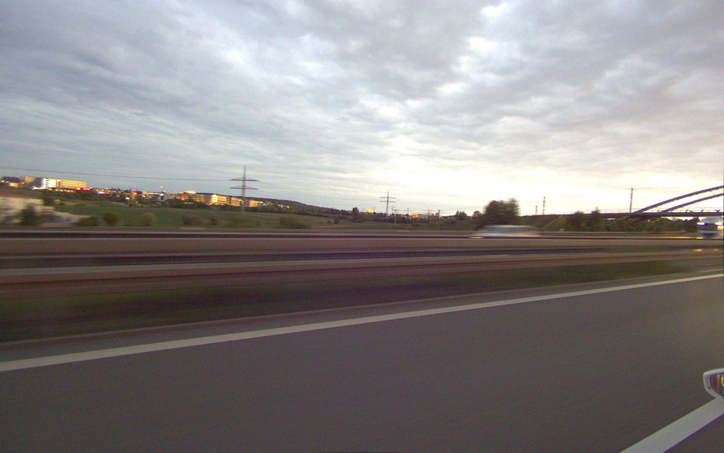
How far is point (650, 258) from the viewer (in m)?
13.5

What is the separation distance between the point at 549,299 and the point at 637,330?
7.94 ft

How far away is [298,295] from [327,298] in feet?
1.84

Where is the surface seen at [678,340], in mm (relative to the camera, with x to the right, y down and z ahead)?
(4443, 1513, 5264)

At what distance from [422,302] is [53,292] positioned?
19.2 ft

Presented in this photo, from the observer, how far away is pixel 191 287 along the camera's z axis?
564 centimetres

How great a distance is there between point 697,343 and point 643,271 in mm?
9931

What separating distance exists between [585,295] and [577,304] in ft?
3.98

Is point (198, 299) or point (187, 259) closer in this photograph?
point (198, 299)

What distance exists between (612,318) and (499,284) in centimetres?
307

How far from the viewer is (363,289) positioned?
25.8 ft

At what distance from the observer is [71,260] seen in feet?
23.6

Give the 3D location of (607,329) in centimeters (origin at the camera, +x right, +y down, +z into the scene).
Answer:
(378, 150, 578)

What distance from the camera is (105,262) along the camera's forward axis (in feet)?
25.2

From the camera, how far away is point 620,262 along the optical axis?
40.5ft

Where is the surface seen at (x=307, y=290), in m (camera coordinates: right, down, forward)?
(-1.06, 1.09, 6.87)

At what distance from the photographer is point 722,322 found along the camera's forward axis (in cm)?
638

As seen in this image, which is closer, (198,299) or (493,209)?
(198,299)

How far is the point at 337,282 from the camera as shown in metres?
7.70

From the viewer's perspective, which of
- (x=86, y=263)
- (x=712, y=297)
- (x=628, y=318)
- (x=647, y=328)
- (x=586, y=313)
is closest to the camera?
(x=647, y=328)

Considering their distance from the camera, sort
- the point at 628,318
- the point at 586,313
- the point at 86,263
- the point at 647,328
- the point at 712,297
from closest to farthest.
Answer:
the point at 647,328 → the point at 628,318 → the point at 586,313 → the point at 86,263 → the point at 712,297

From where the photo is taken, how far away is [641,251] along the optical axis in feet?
45.7

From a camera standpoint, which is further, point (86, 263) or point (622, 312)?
point (86, 263)
